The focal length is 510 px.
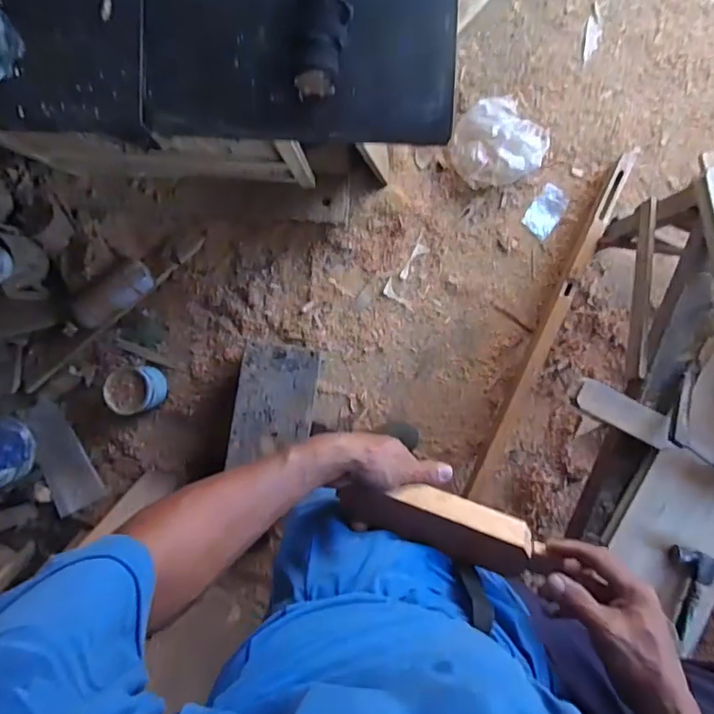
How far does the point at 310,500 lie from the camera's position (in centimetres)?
57.1

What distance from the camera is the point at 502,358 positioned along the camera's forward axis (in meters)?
1.354

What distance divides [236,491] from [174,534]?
2.21 inches

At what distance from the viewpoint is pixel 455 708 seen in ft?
0.875

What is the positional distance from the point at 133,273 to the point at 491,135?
965 mm

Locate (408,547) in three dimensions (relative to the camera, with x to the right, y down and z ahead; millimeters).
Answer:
(50, 183, 494)

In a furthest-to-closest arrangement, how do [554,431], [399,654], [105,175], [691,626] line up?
1. [554,431]
2. [105,175]
3. [691,626]
4. [399,654]

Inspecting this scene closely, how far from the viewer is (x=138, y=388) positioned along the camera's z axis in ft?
4.119

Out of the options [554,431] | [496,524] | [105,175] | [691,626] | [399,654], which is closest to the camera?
[399,654]

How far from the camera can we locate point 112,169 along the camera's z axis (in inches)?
47.76

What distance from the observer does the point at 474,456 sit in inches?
53.32

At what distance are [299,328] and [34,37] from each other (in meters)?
0.900

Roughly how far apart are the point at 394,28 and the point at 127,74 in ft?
0.846

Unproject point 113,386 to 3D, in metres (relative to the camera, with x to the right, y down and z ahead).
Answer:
(-0.586, 0.070, 1.236)

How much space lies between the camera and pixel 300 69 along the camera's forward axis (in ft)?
1.570

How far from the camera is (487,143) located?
4.235ft

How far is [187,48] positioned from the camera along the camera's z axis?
1.625 feet

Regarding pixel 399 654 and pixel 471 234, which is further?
pixel 471 234

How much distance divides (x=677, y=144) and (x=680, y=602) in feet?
3.746

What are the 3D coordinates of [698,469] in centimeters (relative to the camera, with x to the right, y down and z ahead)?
(56.4, 18.7, 85.1)

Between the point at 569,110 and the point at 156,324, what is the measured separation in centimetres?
122.7

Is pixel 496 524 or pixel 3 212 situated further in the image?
pixel 3 212

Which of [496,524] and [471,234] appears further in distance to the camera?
[471,234]
